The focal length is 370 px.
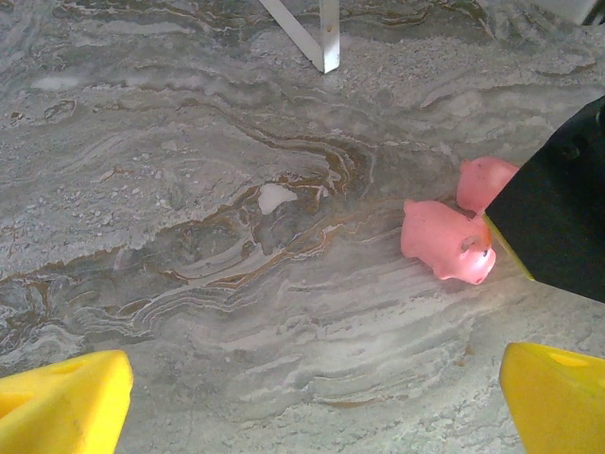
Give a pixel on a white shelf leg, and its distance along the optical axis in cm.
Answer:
(326, 39), 21.7 cm

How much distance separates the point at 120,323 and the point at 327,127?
0.525ft

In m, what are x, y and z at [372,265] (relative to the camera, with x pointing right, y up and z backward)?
(0.034, -0.020, -0.195)

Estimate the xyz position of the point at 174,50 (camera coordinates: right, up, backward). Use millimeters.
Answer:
(-94, 125, -260)

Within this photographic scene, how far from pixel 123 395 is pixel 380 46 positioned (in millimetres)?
250

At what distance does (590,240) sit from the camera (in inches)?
4.63

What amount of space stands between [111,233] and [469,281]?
190 mm

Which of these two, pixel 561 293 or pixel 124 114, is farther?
pixel 124 114

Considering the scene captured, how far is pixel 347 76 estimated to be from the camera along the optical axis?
24.3 centimetres

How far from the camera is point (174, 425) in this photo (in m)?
0.170

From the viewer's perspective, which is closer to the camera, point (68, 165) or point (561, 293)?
point (561, 293)

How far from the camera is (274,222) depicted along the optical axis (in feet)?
0.677

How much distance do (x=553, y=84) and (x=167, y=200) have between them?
0.250m

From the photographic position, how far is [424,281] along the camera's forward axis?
0.190m

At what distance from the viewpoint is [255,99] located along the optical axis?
0.240m

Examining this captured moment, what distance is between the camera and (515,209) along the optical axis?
13.5 cm

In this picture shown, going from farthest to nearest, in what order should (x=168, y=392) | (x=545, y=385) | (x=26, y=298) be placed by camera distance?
(x=26, y=298), (x=168, y=392), (x=545, y=385)

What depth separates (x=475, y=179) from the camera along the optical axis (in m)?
0.185
